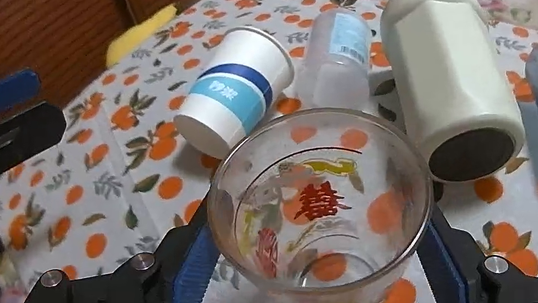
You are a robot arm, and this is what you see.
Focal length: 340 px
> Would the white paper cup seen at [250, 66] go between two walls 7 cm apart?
Yes
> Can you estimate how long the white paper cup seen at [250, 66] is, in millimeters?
99 mm
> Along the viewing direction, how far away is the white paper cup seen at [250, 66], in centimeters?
23.4 cm
